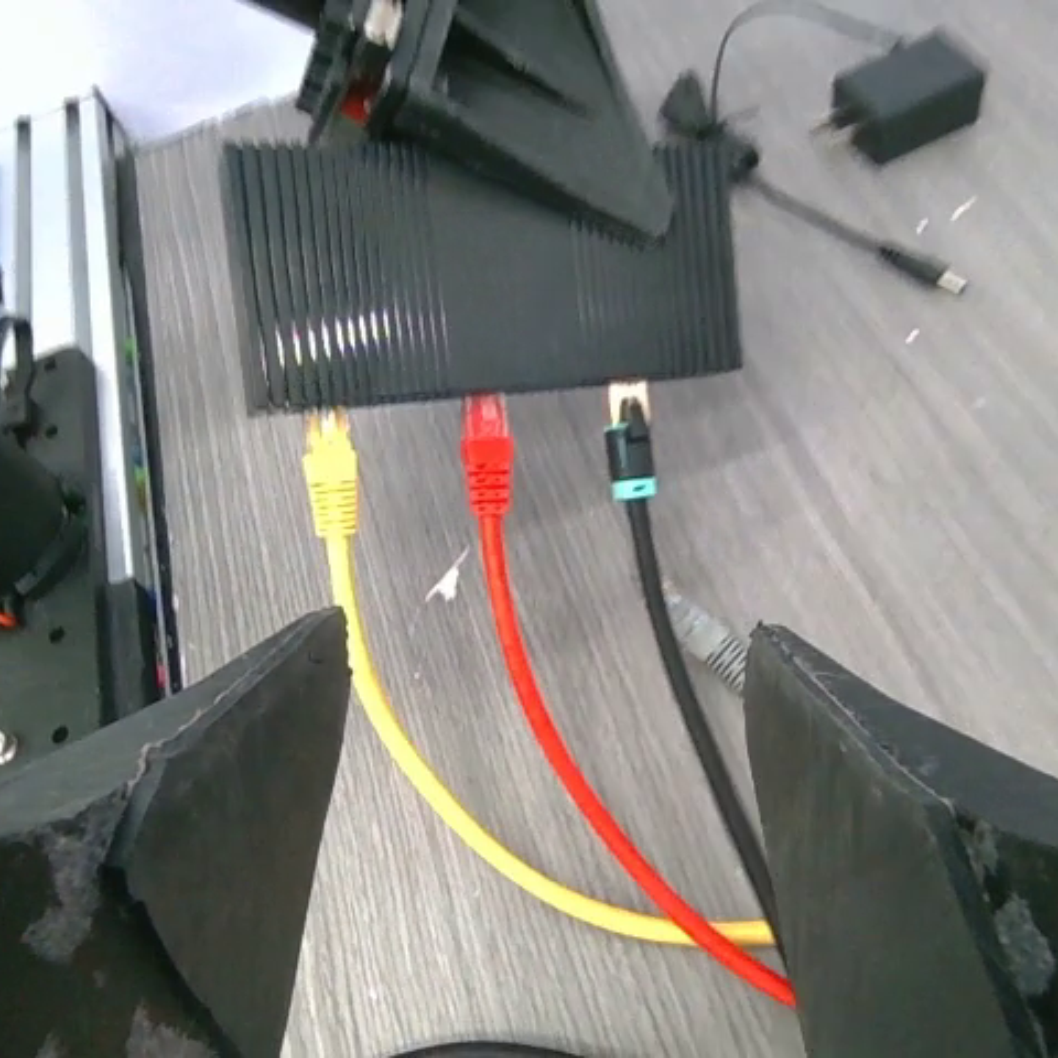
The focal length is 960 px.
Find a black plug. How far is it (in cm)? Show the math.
Position in the image: (909, 98)
Edges: (885, 57), (925, 145)
Size in pixels = sqrt((925 - 885)^2 + (145 - 57)^2) = 97 px
Actual size ≈ 3.9 cm
Depth = focal length * actual size / size in pixels = 960 * 3.9 / 97 = 38.6 cm
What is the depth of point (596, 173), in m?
0.252
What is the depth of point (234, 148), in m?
0.235
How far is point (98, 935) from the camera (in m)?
0.071
